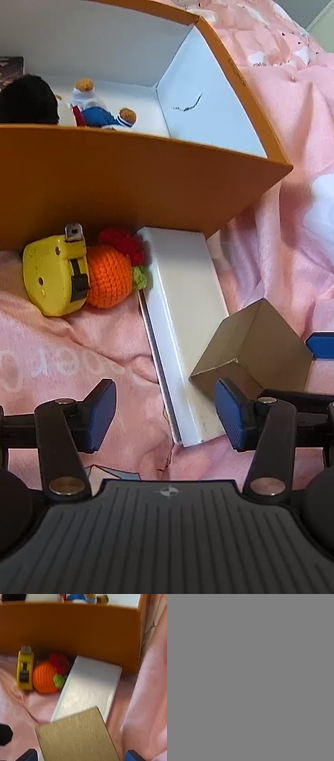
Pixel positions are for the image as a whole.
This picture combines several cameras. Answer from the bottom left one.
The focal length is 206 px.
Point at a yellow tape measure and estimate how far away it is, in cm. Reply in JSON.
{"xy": [25, 670], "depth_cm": 25.1}
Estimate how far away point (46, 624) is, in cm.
21.3
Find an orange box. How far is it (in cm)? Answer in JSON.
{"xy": [42, 630], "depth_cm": 22.5}
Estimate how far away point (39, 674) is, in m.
0.25
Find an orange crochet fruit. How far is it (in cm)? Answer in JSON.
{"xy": [44, 676], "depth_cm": 24.6}
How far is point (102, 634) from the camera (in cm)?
20.1
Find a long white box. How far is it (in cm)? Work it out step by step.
Pixel: (91, 687)
Edge pixels: (63, 687), (112, 701)
Apparent size = √((112 - 63)² + (701 - 687)²) = 51 px
Real size ≈ 5.9 cm
Depth = focal length × real size / apparent size = 206 × 5.9 / 51 = 23.8 cm
